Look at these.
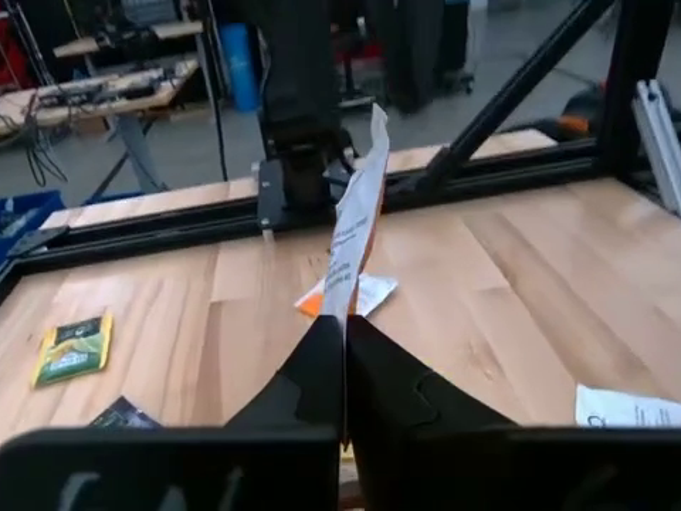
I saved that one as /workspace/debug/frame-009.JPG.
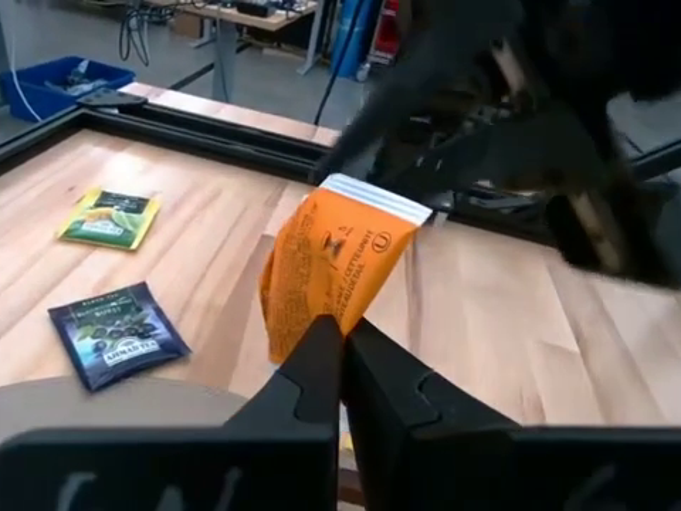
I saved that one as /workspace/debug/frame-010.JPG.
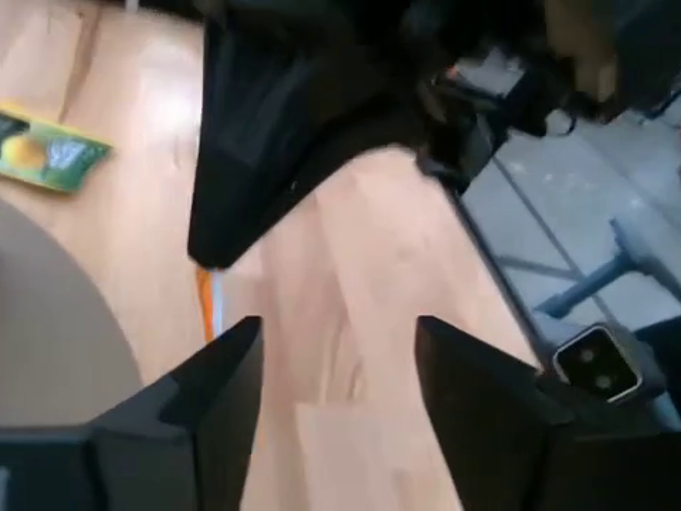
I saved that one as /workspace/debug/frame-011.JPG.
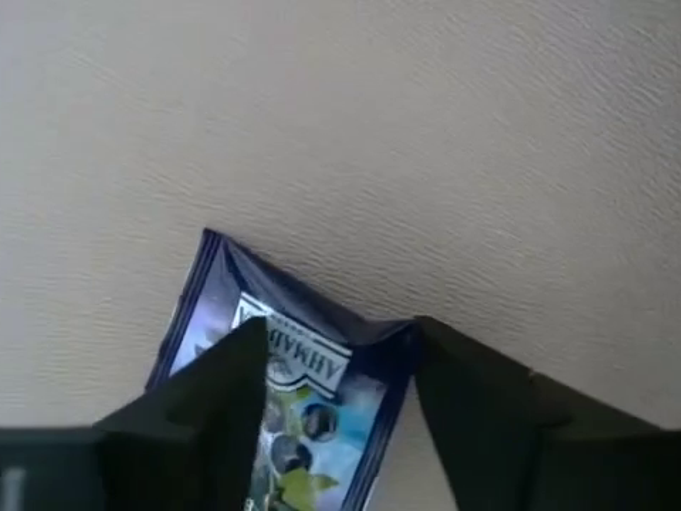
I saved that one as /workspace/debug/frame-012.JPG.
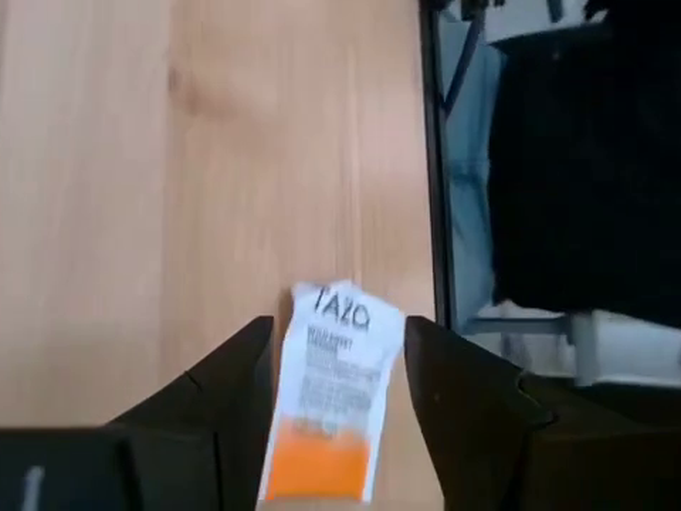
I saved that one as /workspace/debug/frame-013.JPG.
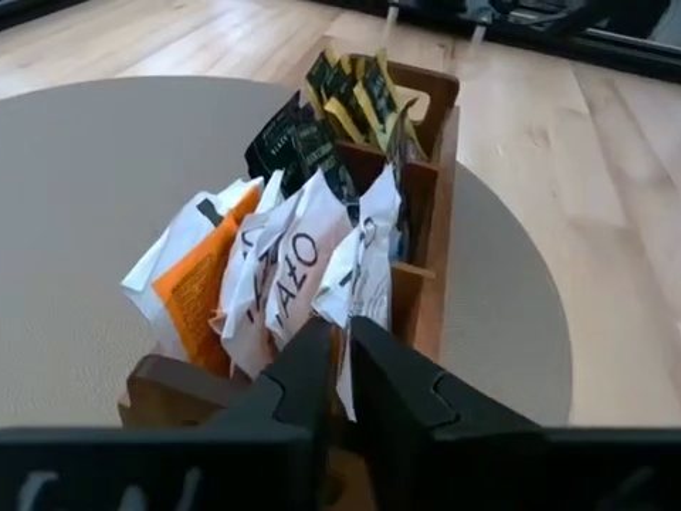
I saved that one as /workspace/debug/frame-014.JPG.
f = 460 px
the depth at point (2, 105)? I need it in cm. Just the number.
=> 29
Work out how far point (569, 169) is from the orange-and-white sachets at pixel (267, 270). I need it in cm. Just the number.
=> 31
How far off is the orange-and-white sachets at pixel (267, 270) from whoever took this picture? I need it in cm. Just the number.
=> 12
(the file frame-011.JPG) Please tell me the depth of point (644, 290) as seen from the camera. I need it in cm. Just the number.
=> 222
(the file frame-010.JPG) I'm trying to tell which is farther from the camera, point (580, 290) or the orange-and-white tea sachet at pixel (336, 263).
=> point (580, 290)
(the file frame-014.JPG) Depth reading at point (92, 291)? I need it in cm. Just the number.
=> 19
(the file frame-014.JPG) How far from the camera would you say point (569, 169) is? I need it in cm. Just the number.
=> 36
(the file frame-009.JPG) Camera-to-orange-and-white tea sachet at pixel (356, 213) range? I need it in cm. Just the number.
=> 12
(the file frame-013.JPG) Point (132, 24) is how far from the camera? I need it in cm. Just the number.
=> 14
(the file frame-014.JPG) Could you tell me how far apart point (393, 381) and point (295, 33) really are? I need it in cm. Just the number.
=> 49
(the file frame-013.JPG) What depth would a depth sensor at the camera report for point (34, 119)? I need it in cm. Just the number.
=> 11
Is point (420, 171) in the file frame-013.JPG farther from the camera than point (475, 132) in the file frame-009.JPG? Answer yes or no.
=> no
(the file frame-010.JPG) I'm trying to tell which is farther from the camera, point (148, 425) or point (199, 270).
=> point (199, 270)
